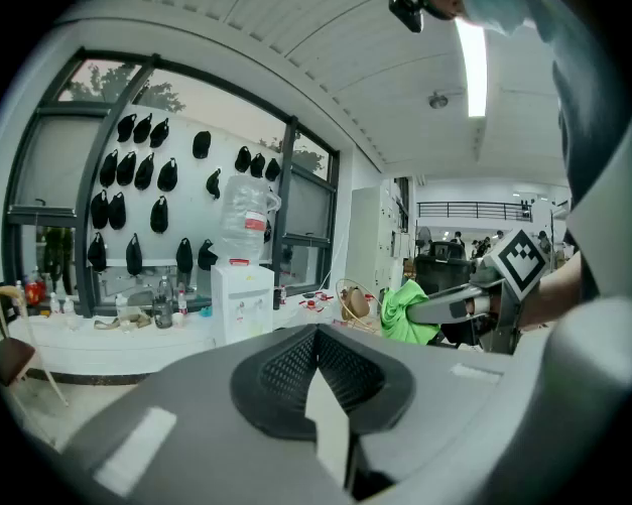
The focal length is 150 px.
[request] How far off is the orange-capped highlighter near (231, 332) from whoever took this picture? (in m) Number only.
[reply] Not visible.
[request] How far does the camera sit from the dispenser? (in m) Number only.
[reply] 0.744
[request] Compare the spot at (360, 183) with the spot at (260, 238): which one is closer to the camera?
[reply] spot at (260, 238)
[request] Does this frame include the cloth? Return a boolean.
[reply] True
